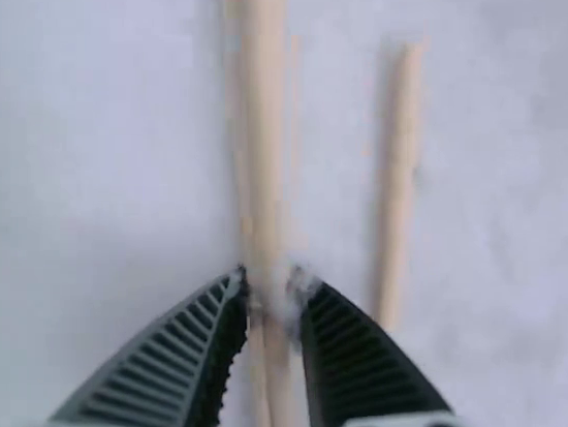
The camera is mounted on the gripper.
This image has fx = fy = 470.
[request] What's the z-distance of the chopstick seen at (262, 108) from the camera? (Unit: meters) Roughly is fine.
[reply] 0.11 meters
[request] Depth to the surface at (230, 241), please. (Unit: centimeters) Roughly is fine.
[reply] 12 centimeters
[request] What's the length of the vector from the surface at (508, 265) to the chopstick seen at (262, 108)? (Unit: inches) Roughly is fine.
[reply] 3 inches
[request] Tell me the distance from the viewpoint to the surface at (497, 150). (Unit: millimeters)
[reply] 107 millimeters
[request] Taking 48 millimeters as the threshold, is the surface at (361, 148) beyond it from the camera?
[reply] yes
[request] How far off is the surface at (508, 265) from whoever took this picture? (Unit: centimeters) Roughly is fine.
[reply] 12 centimeters
